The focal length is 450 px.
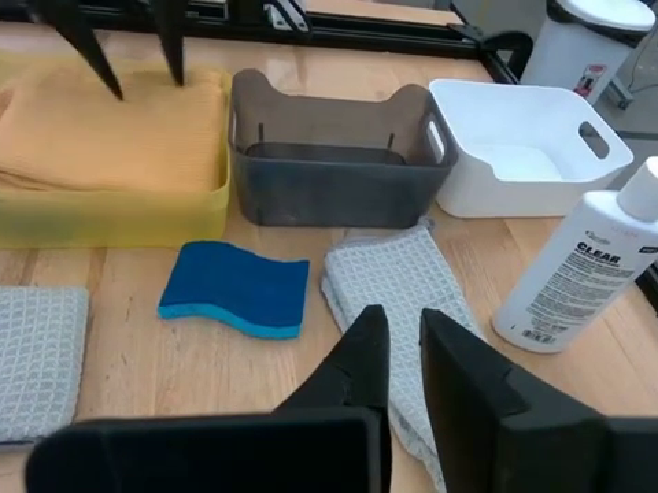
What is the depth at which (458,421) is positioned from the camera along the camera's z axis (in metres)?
0.07

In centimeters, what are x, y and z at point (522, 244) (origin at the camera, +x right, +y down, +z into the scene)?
(19.8, -0.2, 43.5)

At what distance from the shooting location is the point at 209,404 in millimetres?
300

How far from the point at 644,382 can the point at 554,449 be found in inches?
15.63

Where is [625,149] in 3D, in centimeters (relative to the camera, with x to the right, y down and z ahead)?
(30.8, -10.1, 43.2)

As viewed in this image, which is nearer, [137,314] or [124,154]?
[137,314]

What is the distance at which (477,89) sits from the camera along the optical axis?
474mm

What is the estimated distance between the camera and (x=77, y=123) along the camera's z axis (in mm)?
388

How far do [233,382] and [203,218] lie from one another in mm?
130

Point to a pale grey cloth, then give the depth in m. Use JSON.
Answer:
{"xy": [398, 280], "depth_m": 0.352}

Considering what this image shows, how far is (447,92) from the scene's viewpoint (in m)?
0.47

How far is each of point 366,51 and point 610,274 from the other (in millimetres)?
516

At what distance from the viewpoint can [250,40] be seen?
63.2 cm

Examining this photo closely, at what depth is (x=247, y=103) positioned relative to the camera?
44.3cm

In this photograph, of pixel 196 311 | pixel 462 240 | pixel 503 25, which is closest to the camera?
pixel 196 311

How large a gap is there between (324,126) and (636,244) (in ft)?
1.06

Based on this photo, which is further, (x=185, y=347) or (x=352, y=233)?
(x=352, y=233)

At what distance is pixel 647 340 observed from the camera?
1.230ft
